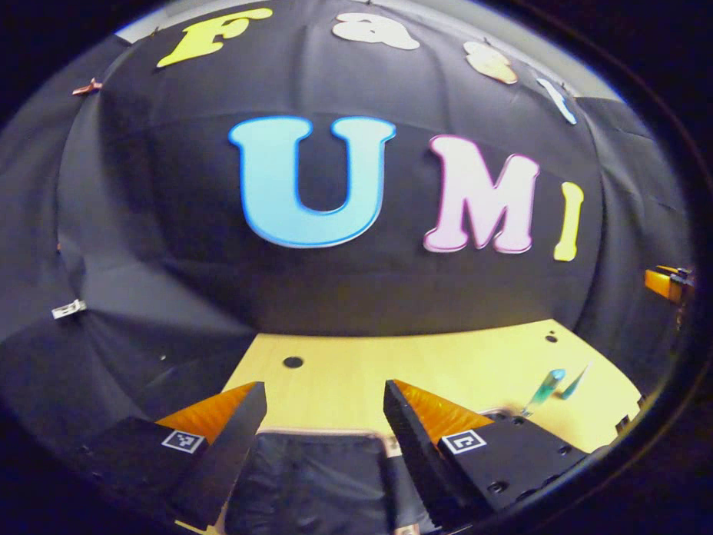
Of point (363,422) and point (335,275), the more distant from the viewpoint is point (335,275).
Of point (396,386) and point (532,282), the more distant from the viewpoint is point (532,282).
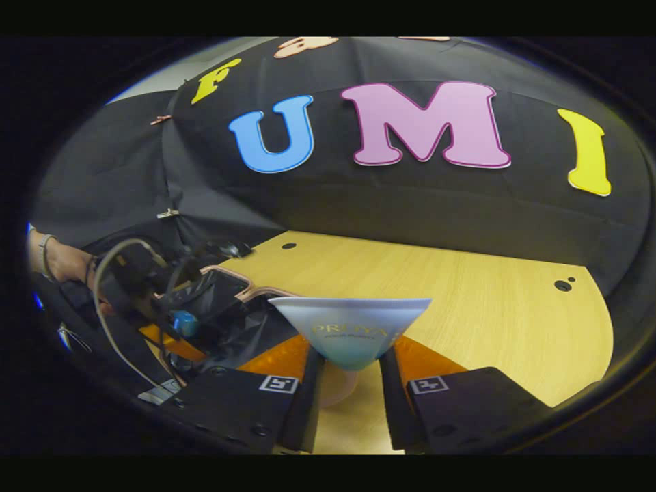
Of point (355,241) and point (401,349), the more distant from the viewpoint is point (355,241).
Of point (498,221) and point (401,357), the more distant from the viewpoint is point (498,221).
